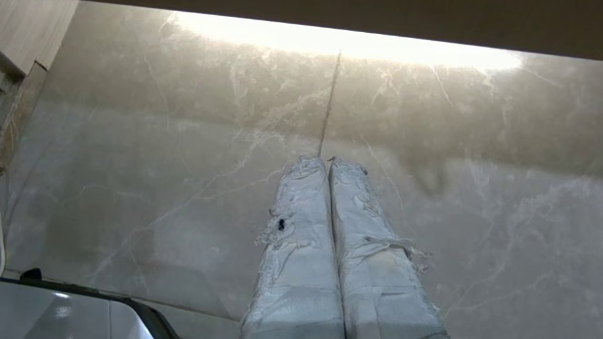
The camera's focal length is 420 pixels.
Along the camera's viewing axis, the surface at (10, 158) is 762 millimeters out.
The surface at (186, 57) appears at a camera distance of 830 millimeters.
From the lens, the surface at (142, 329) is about 409 millimeters away.
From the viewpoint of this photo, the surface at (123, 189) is 729 millimeters away.
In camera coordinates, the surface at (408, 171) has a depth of 717 millimeters.
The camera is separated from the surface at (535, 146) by 725 millimeters.
